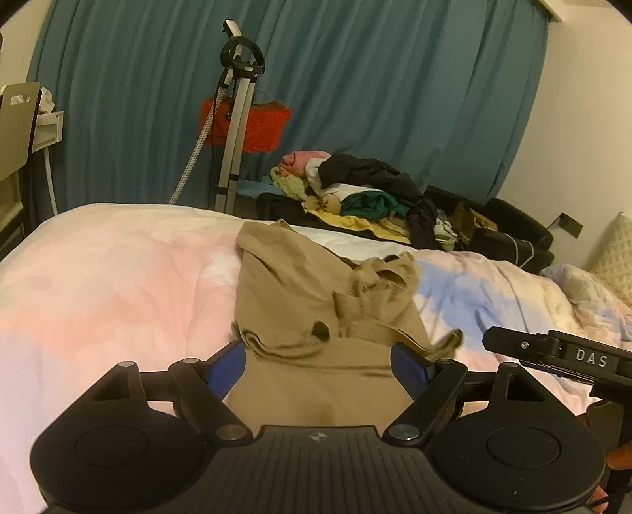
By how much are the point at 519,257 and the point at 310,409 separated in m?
1.296

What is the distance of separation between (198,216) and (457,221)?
4.522ft

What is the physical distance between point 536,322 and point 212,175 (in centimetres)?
132.8

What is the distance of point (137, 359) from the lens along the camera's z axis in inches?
9.14

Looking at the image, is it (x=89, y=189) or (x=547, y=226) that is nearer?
(x=89, y=189)

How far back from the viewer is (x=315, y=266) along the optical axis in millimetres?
389

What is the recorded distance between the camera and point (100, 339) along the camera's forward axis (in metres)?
0.227

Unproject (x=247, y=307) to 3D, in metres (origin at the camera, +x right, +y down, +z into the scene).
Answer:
(-0.083, 0.035, 0.330)

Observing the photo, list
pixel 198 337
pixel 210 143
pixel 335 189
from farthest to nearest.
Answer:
pixel 335 189 → pixel 210 143 → pixel 198 337

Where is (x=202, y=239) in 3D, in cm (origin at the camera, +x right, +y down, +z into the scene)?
(-17.7, -5.8, 42.0)

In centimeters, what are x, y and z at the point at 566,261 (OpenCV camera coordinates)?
(139.5, -8.6, 122.3)

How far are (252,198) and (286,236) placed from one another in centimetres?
87.7

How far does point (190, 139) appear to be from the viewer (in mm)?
1209

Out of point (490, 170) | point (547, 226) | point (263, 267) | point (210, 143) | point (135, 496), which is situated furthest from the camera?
point (490, 170)

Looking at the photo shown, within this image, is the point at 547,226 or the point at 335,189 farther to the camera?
the point at 547,226

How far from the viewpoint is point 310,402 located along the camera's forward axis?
0.836ft

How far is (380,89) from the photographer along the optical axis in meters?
1.266

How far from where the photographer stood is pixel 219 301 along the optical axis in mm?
333

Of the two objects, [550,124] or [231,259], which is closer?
[231,259]

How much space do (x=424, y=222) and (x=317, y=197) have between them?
1.527ft

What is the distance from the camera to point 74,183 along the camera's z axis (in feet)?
3.642

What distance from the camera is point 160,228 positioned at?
405 millimetres

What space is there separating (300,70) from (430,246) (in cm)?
101.1
